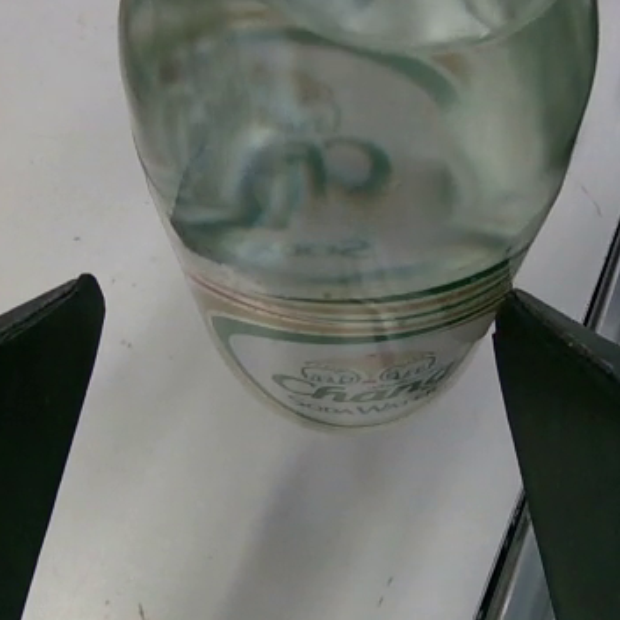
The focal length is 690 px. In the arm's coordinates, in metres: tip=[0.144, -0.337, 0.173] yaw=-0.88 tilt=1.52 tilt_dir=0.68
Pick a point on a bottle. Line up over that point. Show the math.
Bottle: pixel (311, 195)
Going straight down, the gripper lands at: (281, 497)
Gap right in the picture ≈ 0.000 m
Gap up in the picture ≈ -0.019 m, ignoring height (the point only appears above the landing spot because of the viewpoint)
Picture right, in the arm's axes = (cos(yaw), sin(yaw)) = (cos(-0.88), sin(-0.88)) = (0.637, -0.771)
Picture up, in the arm's axes = (-sin(yaw), cos(yaw)) = (0.771, 0.637)
Move = gap right · picture right + gap up · picture up = 0.000 · (0.637, -0.771) + (-0.019) · (0.771, 0.637) = (-0.015, -0.012) m
New position = tip + move = (0.144, -0.337) + (-0.015, -0.012) = (0.129, -0.349) m
Distance to move = √((-0.015)² + (-0.012)²) = 0.019 m
Lined up already (within 0.02 m)? 0.019 < 0.02, so yes
